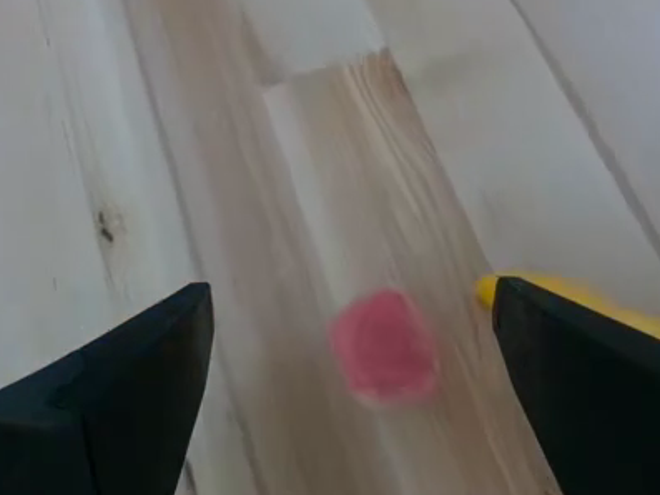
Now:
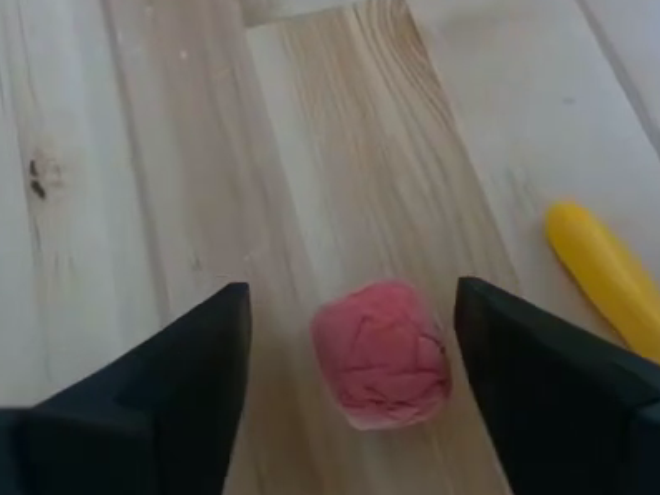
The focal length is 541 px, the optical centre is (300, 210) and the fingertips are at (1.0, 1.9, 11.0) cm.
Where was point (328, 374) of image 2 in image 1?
[343, 366]
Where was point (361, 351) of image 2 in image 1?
[366, 346]
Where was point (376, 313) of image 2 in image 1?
[376, 316]
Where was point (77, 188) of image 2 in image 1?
[136, 231]
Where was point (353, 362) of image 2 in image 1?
[361, 356]
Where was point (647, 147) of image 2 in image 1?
[600, 166]
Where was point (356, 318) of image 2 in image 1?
[362, 320]
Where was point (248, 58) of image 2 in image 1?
[265, 114]
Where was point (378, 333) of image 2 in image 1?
[378, 331]
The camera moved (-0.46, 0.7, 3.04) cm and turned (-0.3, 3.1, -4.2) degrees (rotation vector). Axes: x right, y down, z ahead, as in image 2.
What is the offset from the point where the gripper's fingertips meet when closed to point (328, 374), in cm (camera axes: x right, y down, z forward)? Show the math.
In image 1: (343, 366)
Lens distortion: small
Corrected for the turn = (343, 366) rotated by (0.3, -3.1, 4.2) degrees = (302, 364)
Disparity in x = 302 - 328 = -26 px
Pixels from centre = 302 - 300 = 2 px
Depth = (focal length * move right - pixels from centre * move ahead) / disparity = (541 * (-0.46) - 2 * 3.04) / (-26) = (-248.86 - 6.08) / (-26) = -254.94 / (-26) = 9.8 cm
Right of the camera = (x - centre x) * depth / focal length = (328 - 300) * 9.8 / 541 = 0.5 cm
Down from the camera = (y - centre y) * depth / focal length = (374 - 210) * 9.8 / 541 = 3.0 cm
From the fingertips = (right, down, depth) - fingertips = (0.5, 3.0, 9.8) - (1.0, 1.9, 11.0) = (-0.5, 1.1, -1.2) cm
Between the fingers? yes
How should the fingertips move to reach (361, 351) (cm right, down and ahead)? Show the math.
In image 1: (366, 346)
Lens distortion: small
Corrected for the turn = (366, 346) rotated by (0.3, -3.1, 4.2) degrees = (326, 346)
Disparity in x = 326 - 361 = -35 px
Pixels from centre = 326 - 300 = 26 px
Depth = (focal length * move right - pixels from centre * move ahead) / disparity = (541 * (-0.46) - 26 * 3.04) / (-35) = (-248.86 - 79.04) / (-35) = -327.9 / (-35) = 9.4 cm
Right of the camera = (x - centre x) * depth / focal length = (361 - 300) * 9.4 / 541 = 1.1 cm
Down from the camera = (y - centre y) * depth / focal length = (351 - 210) * 9.4 / 541 = 2.4 cm
From the fingertips = (right, down, depth) - fingertips = (1.1, 2.4, 9.4) - (1.0, 1.9, 11.0) = (0.1, 0.5, -1.6) cm
Between the fingers? yes
